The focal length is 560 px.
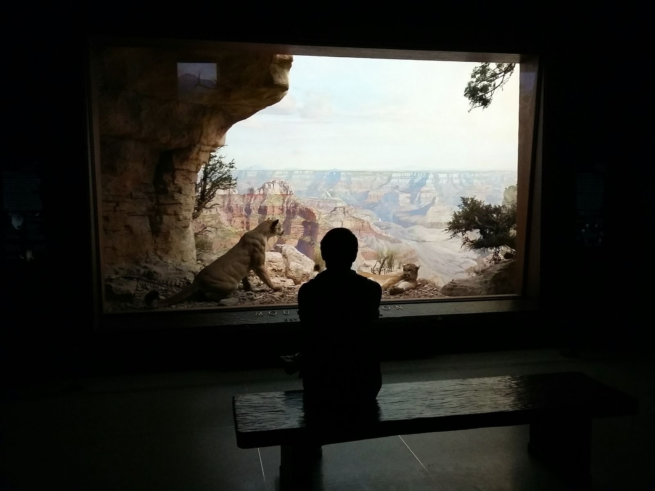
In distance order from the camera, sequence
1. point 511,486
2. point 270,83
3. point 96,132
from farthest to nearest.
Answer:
point 270,83
point 96,132
point 511,486

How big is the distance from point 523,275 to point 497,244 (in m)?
0.54

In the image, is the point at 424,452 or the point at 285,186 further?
the point at 285,186

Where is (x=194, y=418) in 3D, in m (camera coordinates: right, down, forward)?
(-0.95, 1.23, 4.00)

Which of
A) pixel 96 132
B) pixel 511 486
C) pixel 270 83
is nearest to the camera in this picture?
pixel 511 486

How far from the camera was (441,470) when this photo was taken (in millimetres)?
3232

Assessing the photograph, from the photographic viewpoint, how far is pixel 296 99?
19.9 ft

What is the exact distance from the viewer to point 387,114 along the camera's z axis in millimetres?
6227

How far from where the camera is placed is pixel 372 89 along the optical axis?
6.10 metres

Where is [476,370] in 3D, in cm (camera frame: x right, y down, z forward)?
(135, 113, 509)

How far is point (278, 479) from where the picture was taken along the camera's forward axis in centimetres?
312

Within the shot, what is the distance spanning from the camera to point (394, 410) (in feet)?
9.05

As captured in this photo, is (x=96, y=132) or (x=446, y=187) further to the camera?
(x=446, y=187)

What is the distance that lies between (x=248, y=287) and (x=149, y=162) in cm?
172

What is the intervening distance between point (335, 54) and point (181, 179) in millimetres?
2082

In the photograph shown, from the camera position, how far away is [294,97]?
19.8ft

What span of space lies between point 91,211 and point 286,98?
237 cm

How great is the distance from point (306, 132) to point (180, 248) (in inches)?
72.4

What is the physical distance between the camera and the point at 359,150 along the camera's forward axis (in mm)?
6203

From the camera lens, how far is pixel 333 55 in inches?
215

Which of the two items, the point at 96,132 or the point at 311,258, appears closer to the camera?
the point at 96,132

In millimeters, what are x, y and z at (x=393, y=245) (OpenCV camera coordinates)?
(751, 2, 6430)

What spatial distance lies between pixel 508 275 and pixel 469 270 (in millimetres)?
431
